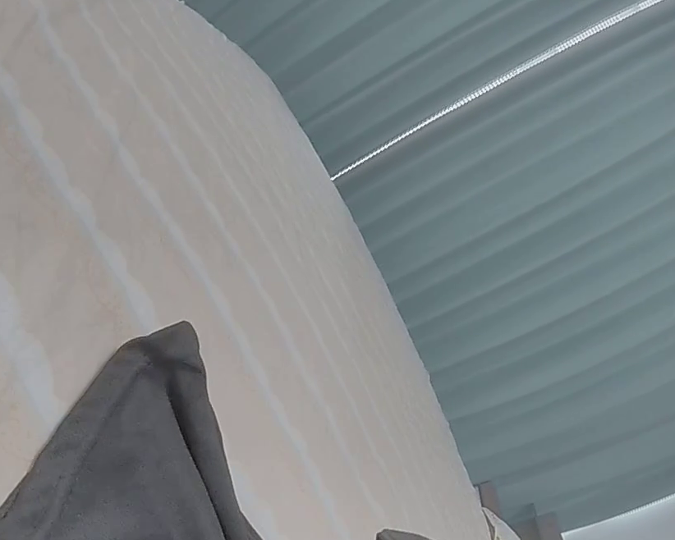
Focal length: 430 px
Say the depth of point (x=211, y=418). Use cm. 18.8 centimetres
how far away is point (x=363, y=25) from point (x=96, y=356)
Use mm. 1570 millimetres
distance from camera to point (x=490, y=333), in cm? 156.6 centimetres
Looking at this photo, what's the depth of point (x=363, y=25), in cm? 144.0 centimetres
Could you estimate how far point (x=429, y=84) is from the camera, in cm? 145.1 centimetres
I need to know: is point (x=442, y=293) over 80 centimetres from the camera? Yes
